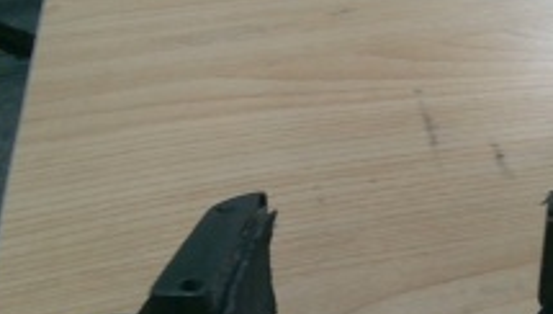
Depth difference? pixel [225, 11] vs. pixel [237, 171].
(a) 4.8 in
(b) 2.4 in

(b) 2.4 in

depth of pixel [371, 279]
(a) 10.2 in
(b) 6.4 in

(b) 6.4 in

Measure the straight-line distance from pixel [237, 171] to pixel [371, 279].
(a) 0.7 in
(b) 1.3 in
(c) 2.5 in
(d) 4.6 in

(c) 2.5 in

